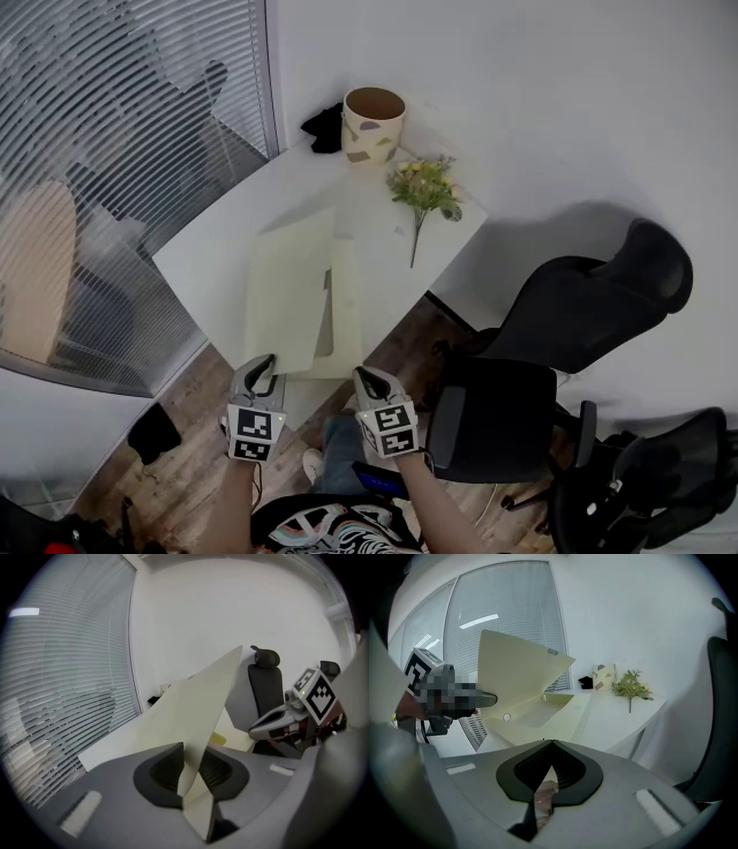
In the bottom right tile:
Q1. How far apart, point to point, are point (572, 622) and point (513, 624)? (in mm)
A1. 480 mm

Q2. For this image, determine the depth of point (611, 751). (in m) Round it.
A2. 0.15 m

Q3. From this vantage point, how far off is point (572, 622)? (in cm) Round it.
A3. 59 cm

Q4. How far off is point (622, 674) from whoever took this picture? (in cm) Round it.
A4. 51 cm

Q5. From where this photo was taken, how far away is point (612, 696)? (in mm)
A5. 435 mm

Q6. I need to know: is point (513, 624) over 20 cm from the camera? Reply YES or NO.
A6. YES

